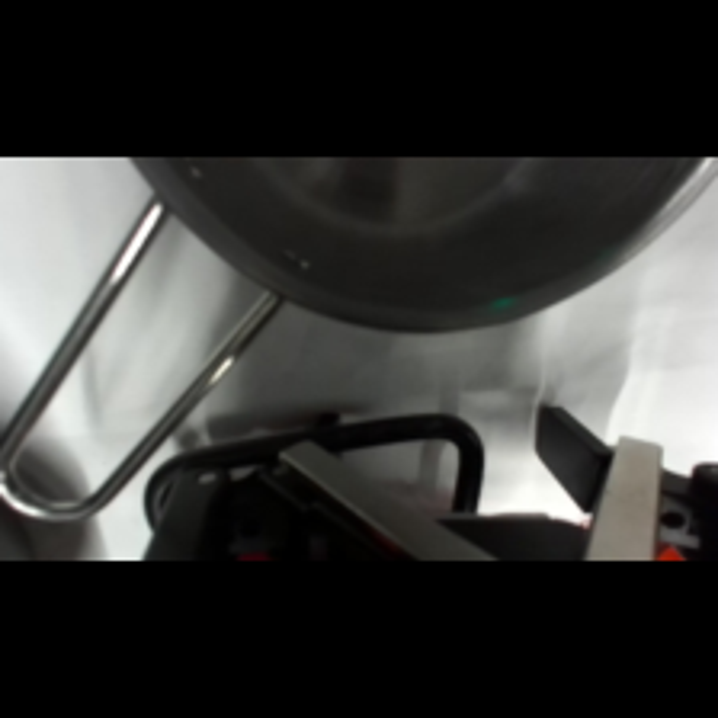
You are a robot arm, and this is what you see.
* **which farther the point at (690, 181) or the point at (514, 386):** The point at (514, 386)
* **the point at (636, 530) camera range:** 3.0 inches
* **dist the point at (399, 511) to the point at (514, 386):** 3.7 inches
